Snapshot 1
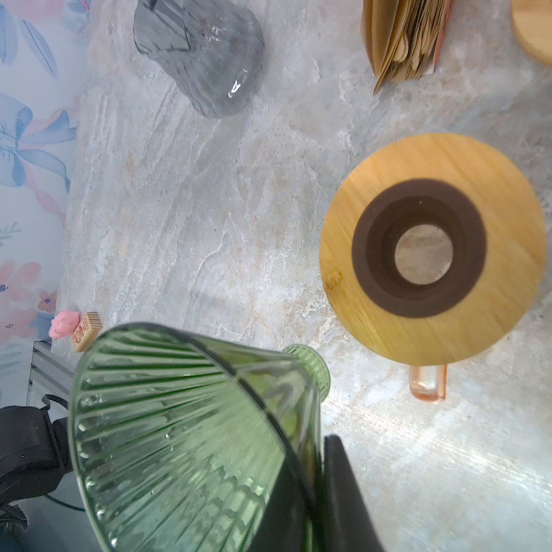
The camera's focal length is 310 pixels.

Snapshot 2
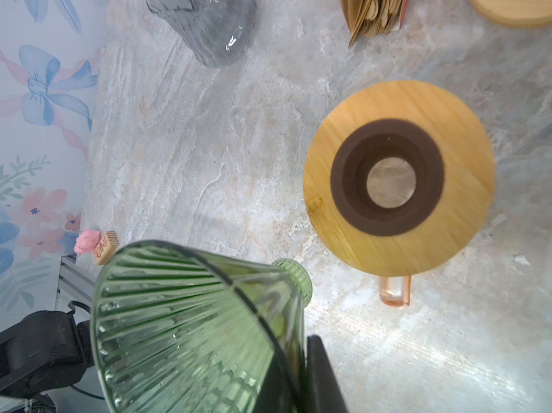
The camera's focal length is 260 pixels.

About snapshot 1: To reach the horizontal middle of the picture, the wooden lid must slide left.
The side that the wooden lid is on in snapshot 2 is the right.
